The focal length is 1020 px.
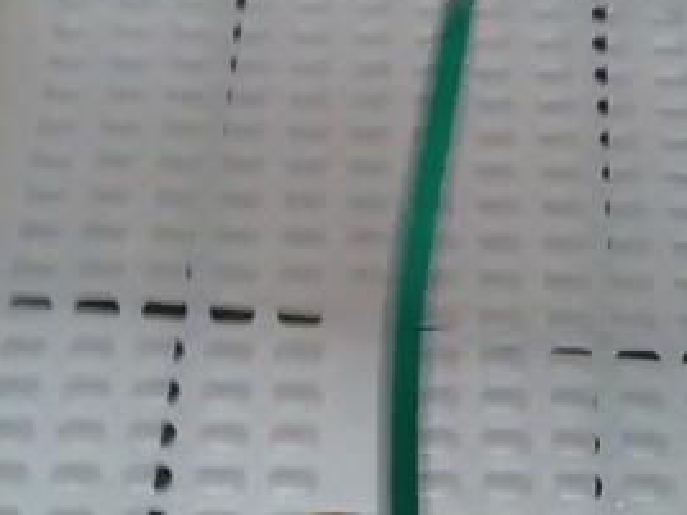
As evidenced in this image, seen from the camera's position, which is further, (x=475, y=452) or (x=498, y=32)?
(x=498, y=32)

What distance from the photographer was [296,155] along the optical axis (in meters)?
0.256

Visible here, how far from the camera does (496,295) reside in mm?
243

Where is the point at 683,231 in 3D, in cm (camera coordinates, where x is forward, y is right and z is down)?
(24.9, 8.4, -0.6)

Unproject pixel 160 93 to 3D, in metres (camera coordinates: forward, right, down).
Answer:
(0.262, -0.047, -0.043)

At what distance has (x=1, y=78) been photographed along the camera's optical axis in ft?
0.847

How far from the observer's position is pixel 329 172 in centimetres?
25.4

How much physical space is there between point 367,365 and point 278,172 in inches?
2.12

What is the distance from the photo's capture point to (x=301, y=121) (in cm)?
25.9

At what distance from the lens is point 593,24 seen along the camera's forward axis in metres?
0.269

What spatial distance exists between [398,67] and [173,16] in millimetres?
62

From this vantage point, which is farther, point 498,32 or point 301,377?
point 498,32

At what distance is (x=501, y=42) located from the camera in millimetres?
267

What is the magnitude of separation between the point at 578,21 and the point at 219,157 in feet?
0.339

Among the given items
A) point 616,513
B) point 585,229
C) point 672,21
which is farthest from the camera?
point 672,21

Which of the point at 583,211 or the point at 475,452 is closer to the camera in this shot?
the point at 475,452

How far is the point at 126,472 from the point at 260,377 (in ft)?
0.117

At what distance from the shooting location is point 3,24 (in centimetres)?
26.1

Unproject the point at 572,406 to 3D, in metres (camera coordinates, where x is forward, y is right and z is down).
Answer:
(0.234, 0.053, 0.034)

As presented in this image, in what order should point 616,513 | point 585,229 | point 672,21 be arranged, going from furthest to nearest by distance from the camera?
point 672,21
point 585,229
point 616,513

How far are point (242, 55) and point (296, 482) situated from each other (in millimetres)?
111

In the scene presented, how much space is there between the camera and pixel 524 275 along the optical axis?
9.65 inches

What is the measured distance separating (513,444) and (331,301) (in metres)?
0.054
